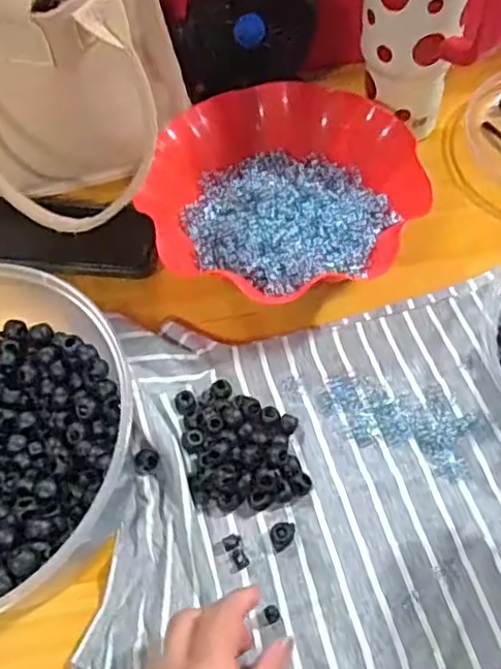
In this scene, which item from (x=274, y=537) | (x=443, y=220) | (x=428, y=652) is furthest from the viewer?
(x=443, y=220)

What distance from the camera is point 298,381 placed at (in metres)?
0.484

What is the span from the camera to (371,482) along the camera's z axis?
0.440 m

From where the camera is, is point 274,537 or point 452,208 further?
point 452,208

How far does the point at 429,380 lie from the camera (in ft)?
1.562

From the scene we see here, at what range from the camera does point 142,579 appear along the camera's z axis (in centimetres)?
41.6

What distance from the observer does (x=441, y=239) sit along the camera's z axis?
1.799 ft

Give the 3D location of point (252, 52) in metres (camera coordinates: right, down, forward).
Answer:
(0.002, -0.259, 0.596)

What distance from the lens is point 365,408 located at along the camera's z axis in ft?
1.533

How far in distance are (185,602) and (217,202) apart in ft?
1.023

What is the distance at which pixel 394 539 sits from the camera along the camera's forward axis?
1.373 feet

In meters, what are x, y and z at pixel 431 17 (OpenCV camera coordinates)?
(0.141, -0.247, 0.498)

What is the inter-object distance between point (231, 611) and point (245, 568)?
0.069 meters

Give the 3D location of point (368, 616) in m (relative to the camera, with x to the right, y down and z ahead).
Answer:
(0.073, 0.175, 0.396)

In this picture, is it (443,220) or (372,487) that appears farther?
(443,220)

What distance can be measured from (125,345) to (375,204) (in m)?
0.228

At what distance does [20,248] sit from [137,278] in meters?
0.167

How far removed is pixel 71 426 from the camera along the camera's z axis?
1.440 feet

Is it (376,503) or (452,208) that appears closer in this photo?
(376,503)

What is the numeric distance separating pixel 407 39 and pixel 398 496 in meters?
0.358

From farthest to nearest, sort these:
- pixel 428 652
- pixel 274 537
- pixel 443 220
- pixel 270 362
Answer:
pixel 443 220, pixel 270 362, pixel 274 537, pixel 428 652

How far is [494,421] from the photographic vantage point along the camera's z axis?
0.453 m

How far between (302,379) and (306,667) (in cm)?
19.3
